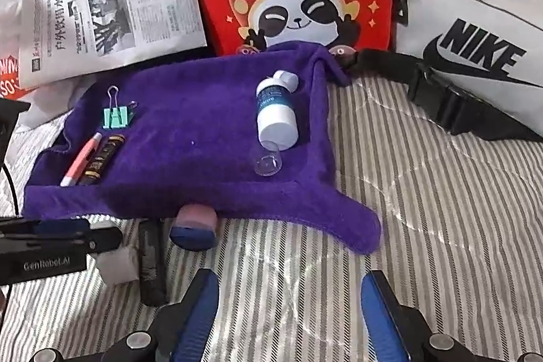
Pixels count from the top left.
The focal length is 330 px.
Q1. In the camera's frame, with x right, y down, z forward, what is the (x, y, z) position of the bottle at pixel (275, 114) in m?
A1. (-0.013, -0.069, 0.290)

